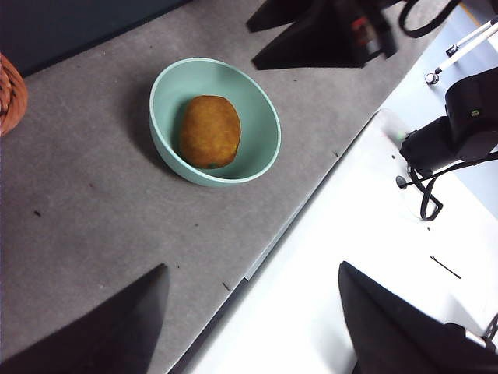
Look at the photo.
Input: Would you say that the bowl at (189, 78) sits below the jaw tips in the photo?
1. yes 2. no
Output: 2.
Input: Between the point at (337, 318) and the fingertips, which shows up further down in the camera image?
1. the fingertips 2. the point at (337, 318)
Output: 2.
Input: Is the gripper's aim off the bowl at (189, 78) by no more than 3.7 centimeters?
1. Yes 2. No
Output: 2.
